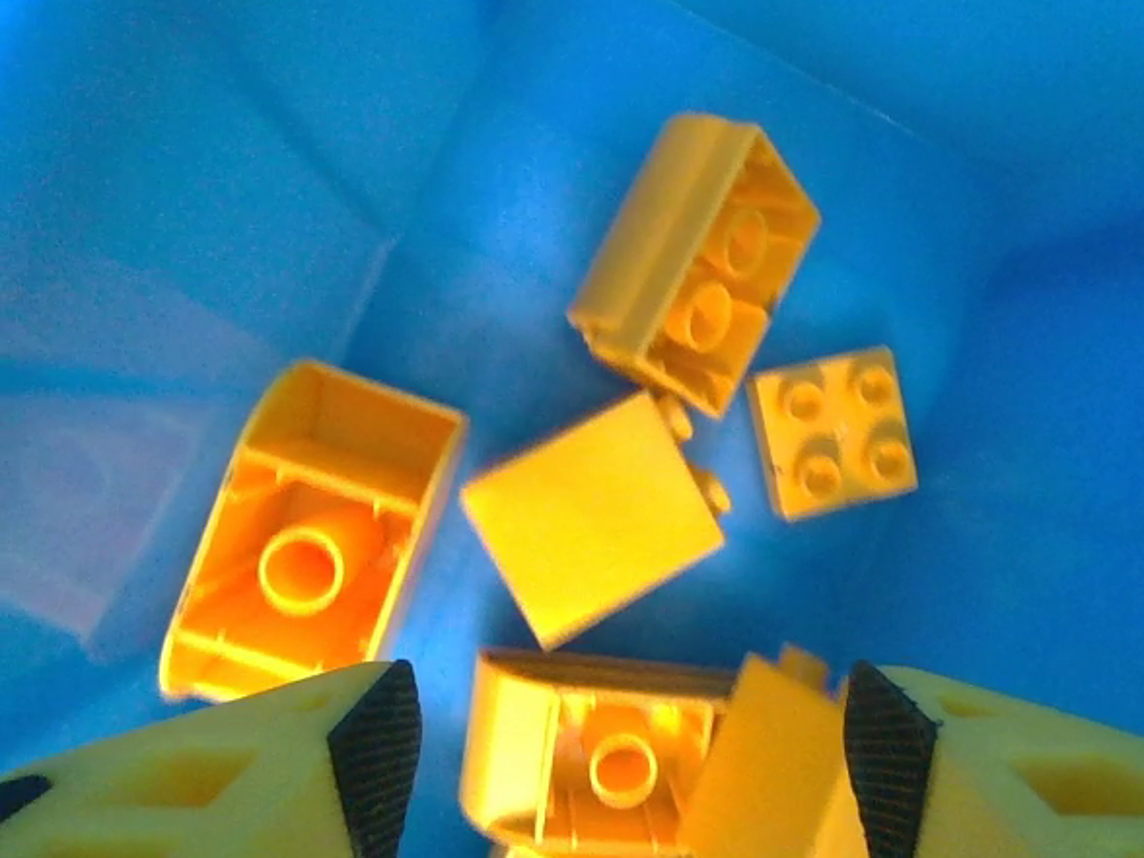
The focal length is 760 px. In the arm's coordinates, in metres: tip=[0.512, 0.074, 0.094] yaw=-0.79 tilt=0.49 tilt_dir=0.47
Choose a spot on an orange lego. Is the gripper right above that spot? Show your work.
Orange lego: at (715, 226)
Where the gripper would land: (595, 615)
Gap right in the image ≈ 0.023 m
Gap up in the image ≈ 0.072 m
Image right, in the arm's axes = (cos(yaw), sin(yaw)) = (cos(-0.79), sin(-0.79)) = (0.704, -0.710)
Image up, in the arm's axes = (-sin(yaw), cos(yaw)) = (0.710, 0.704)
Move = gap right × image right + gap up × image up = 0.023 × (0.704, -0.710) + 0.072 × (0.710, 0.704) = (0.067, 0.034) m
Target = tip + move = (0.512, 0.074) + (0.067, 0.034) = (0.579, 0.108) m
Distance to move = √(0.067² + 0.034²) = 0.075 m
Lined up (within 0.02 m)? 0.075 ≥ 0.02, so no
